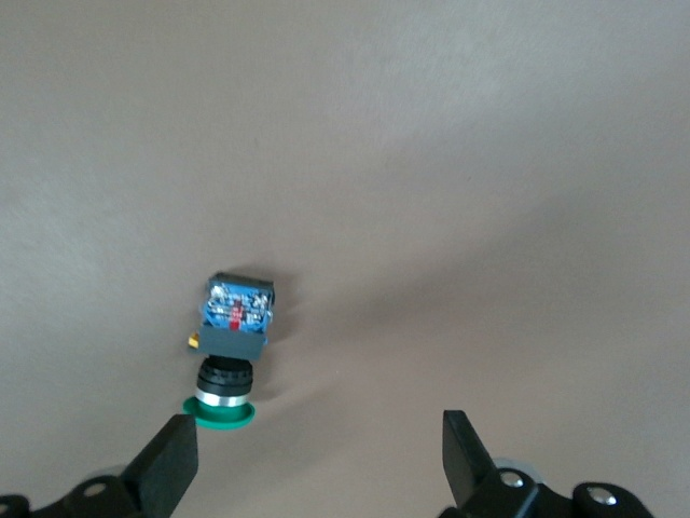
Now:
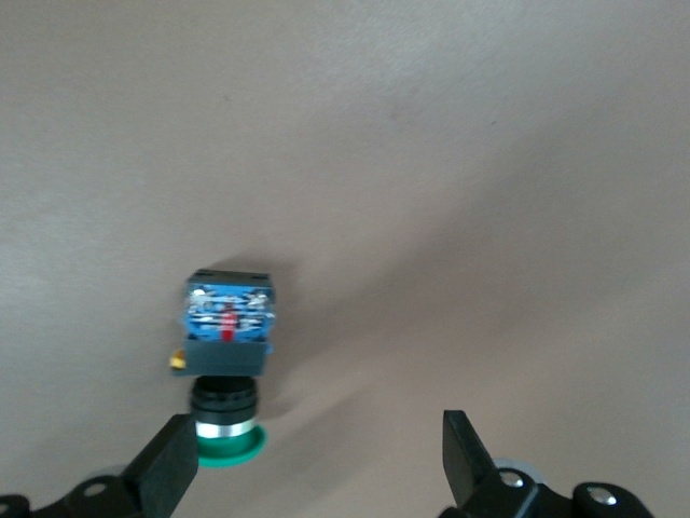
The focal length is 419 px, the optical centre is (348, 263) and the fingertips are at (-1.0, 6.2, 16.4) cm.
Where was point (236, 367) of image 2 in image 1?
[238, 351]
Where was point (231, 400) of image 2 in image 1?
[231, 377]
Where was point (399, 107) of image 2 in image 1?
[391, 159]
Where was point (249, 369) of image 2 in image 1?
[248, 354]
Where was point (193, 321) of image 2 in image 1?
[209, 311]
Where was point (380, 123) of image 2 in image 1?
[375, 171]
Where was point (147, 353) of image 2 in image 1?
[169, 333]
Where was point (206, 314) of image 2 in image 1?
[219, 307]
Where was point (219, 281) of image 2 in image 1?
[233, 282]
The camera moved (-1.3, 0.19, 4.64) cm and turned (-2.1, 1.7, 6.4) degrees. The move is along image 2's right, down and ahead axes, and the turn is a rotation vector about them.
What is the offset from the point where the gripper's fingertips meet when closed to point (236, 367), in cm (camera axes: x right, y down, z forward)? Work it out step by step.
Match in image 1: (238, 351)
Lens distortion: small
Without the rotation = (238, 351) rotated by (2.1, -1.7, -6.4) degrees = (235, 348)
Parallax in y = 348 - 367 = -19 px
Pixels from centre = 348 - 263 = 85 px
Depth = (focal length * move down - pixels from centre * move ahead) / parallax = (419 * 0.19 - 85 * 4.64) / (-19) = (79.61 - 394.4) / (-19) = -314.79 / (-19) = 16.6 cm
Right of the camera = (x - centre x) * depth / focal length = (236 - 348) * 16.6 / 419 = -4.4 cm
Down from the camera = (y - centre y) * depth / focal length = (367 - 263) * 16.6 / 419 = 4.1 cm
Offset = (right, down, depth) - fingertips = (-4.4, 4.1, 16.6) - (-1.0, 6.2, 16.4) = (-3.4, -2.1, 0.2) cm
Would the fingertips close on that exact spot? no
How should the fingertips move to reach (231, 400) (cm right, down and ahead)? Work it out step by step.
Match in image 1: (231, 377)
Lens distortion: small
Without the rotation = (231, 377) rotated by (2.1, -1.7, -6.4) degrees = (231, 375)
Parallax in y = 375 - 400 = -25 px
Pixels from centre = 375 - 263 = 112 px
Depth = (focal length * move down - pixels from centre * move ahead) / parallax = (419 * 0.19 - 112 * 4.64) / (-25) = (79.61 - 519.68) / (-25) = -440.07 / (-25) = 17.6 cm
Right of the camera = (x - centre x) * depth / focal length = (231 - 348) * 17.6 / 419 = -4.9 cm
Down from the camera = (y - centre y) * depth / focal length = (400 - 263) * 17.6 / 419 = 5.8 cm
Offset = (right, down, depth) - fingertips = (-4.9, 5.8, 17.6) - (-1.0, 6.2, 16.4) = (-3.9, -0.4, 1.2) cm
Would the fingertips close on that exact spot? maybe
